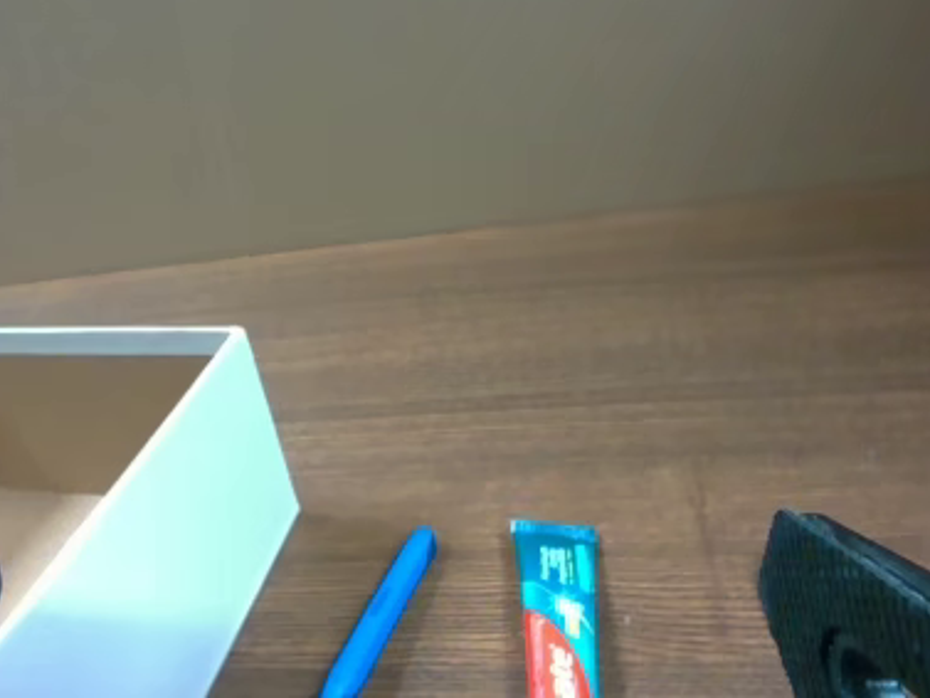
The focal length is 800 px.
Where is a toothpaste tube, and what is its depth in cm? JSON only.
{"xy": [558, 548], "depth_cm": 31.7}
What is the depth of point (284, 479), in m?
0.366
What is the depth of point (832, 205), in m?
0.558
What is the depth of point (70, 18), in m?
0.580
